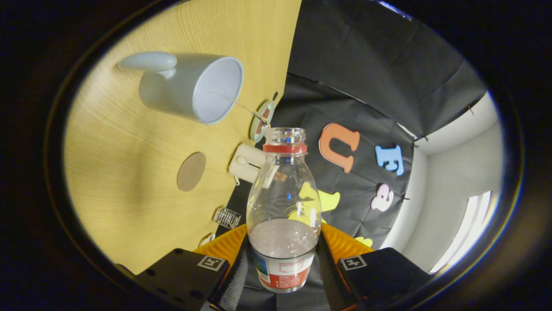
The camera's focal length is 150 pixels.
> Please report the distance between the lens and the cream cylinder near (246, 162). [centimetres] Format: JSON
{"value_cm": 51.3}
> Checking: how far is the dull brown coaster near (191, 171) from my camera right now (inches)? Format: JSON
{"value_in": 12.0}
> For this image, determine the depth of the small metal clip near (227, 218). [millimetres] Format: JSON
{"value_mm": 553}
